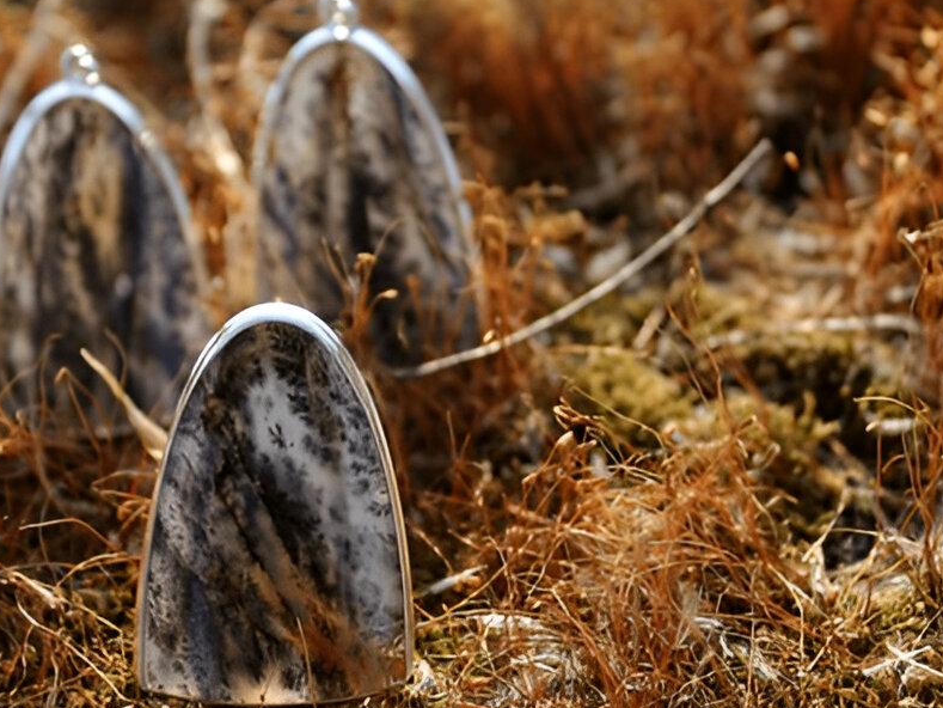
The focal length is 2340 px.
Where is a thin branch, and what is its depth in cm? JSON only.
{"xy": [605, 284], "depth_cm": 23.3}
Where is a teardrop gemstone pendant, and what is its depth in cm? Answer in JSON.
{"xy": [274, 528], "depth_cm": 18.2}
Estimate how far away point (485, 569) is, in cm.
19.9
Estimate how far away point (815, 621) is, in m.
0.193
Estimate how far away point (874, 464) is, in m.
0.212
